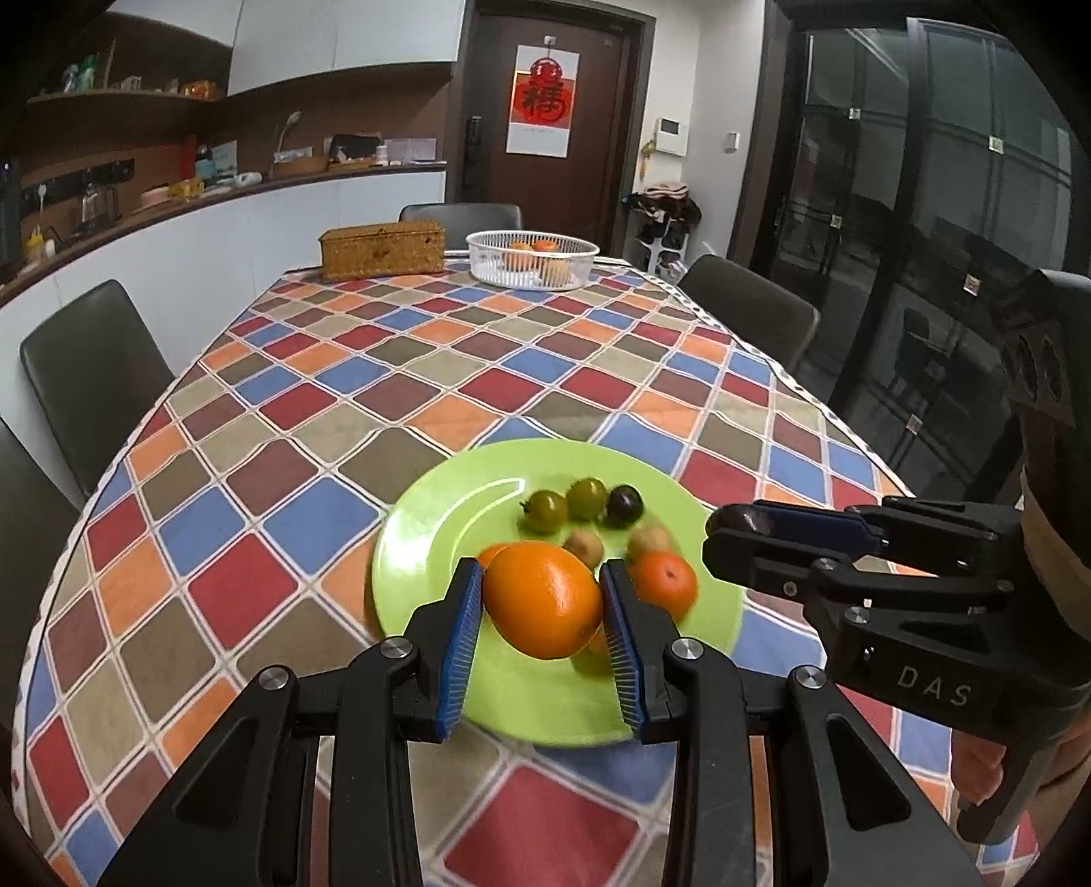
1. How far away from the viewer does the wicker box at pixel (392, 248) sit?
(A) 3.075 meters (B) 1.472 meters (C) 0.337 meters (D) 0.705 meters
(D) 0.705 meters
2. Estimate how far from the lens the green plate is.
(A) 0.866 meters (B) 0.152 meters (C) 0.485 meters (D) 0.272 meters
(D) 0.272 meters
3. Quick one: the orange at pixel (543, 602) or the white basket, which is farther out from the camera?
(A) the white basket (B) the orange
(A) the white basket
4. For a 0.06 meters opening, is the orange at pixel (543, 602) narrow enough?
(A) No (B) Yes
(B) Yes
